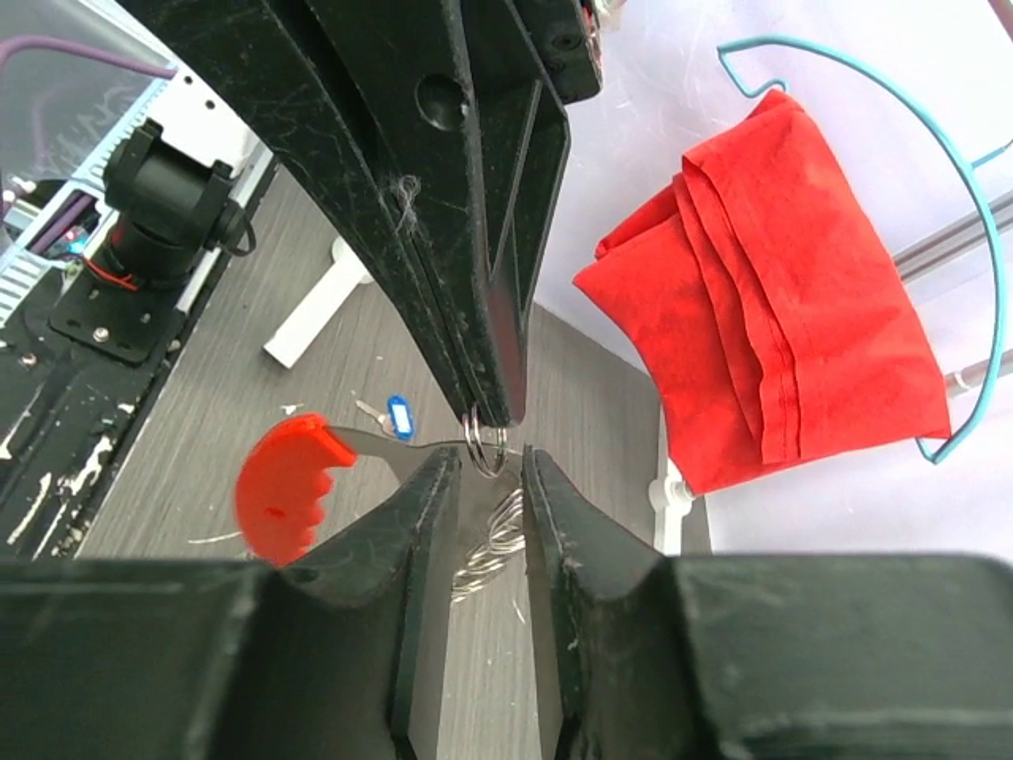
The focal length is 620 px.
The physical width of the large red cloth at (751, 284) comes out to 25.3 cm.
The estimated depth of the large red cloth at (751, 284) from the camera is 57.9 cm.
